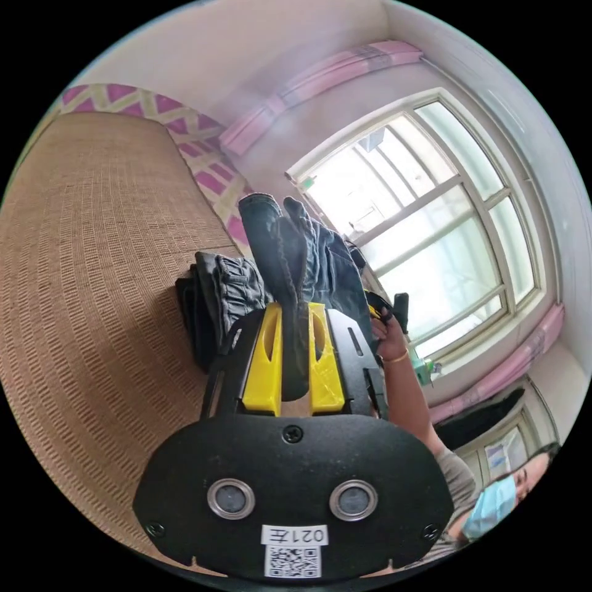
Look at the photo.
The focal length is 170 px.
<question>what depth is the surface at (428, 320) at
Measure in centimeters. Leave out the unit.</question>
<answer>150.2</answer>
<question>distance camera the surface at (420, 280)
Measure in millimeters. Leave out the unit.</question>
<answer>1433</answer>
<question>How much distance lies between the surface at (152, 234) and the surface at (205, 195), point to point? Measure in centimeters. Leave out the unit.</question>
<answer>43.9</answer>
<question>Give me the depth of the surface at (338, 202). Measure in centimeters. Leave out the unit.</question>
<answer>145.6</answer>
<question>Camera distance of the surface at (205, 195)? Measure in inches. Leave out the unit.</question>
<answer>26.2</answer>
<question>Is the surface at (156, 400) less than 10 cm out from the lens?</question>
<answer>No</answer>
